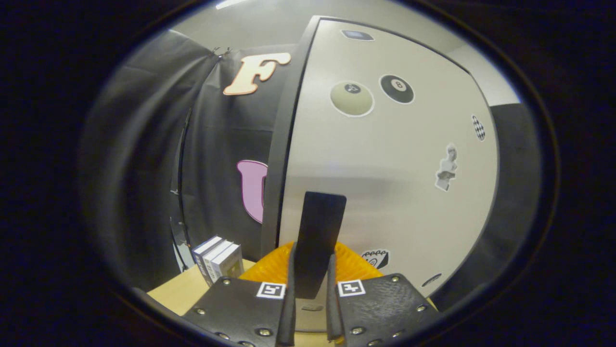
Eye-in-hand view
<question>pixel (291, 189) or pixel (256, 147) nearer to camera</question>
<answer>It's pixel (291, 189).</answer>
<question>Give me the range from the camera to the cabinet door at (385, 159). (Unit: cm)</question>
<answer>The cabinet door at (385, 159) sits about 13.3 centimetres away.</answer>
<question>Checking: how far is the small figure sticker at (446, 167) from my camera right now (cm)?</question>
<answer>12.7 centimetres.</answer>
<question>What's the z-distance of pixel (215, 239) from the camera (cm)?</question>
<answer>45.9 centimetres from the camera.</answer>
